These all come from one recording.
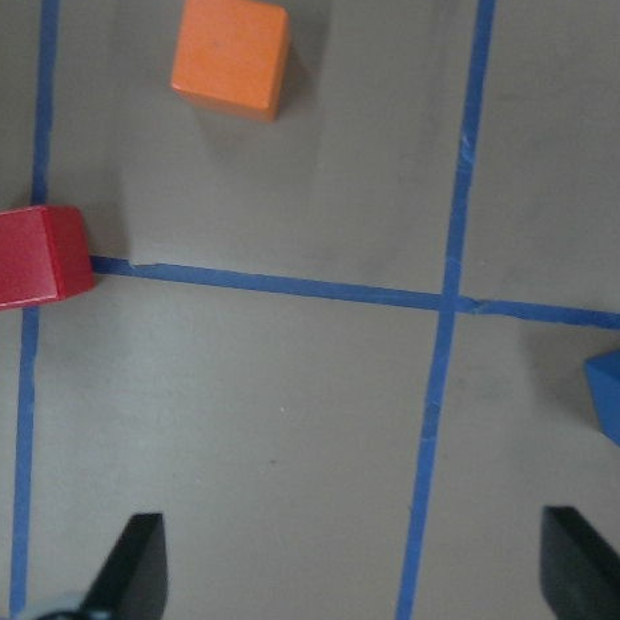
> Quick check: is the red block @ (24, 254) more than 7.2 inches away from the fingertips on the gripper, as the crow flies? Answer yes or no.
Yes
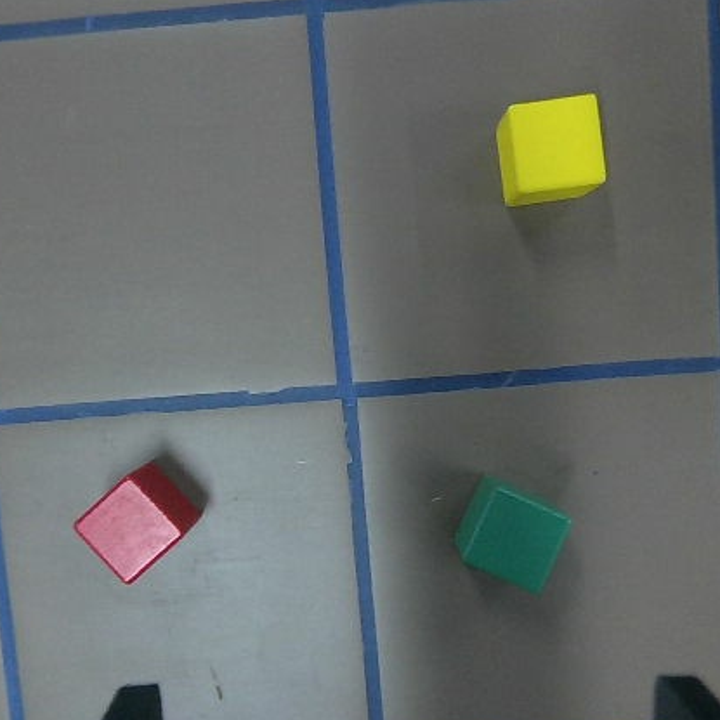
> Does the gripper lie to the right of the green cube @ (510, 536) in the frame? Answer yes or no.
No
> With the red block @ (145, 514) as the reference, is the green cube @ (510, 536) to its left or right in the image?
right
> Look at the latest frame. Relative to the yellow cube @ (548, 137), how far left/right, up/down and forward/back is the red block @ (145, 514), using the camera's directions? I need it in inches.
left by 9.1, down by 8.4 and forward by 1.0
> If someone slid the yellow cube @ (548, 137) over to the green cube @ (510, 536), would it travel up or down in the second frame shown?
down
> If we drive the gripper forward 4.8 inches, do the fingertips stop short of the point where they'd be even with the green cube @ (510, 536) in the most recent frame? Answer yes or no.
Yes
